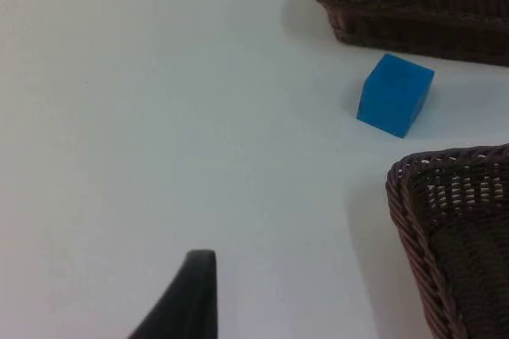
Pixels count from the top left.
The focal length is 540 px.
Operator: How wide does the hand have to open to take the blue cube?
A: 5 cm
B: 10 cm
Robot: A: 5 cm
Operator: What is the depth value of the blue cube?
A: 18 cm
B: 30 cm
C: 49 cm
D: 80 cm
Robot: C: 49 cm
